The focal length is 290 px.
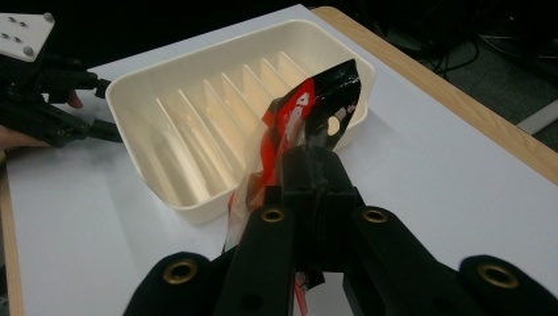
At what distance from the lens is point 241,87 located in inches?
13.76

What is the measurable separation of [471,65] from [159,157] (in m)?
1.66

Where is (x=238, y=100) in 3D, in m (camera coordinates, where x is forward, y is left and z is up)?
(0.323, 0.045, 0.064)

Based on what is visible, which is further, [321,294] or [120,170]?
[120,170]

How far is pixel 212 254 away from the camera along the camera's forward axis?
0.26 m

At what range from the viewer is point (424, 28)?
1354 mm

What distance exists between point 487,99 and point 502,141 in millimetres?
1165

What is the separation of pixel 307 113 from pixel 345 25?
0.47 m

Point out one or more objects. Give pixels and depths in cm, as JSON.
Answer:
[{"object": "packet", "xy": [309, 115], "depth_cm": 13.2}]

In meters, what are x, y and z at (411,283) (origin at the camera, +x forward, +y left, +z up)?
(0.052, -0.024, -0.023)

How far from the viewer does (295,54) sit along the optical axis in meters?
0.36

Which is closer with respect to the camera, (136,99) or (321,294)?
(321,294)

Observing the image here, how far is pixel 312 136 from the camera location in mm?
136

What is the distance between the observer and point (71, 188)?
0.981 ft

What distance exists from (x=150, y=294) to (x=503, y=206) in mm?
358

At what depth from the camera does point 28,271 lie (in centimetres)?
25.0

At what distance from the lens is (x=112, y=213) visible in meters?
0.28

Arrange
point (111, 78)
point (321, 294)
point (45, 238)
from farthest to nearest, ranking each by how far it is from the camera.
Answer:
point (111, 78), point (45, 238), point (321, 294)
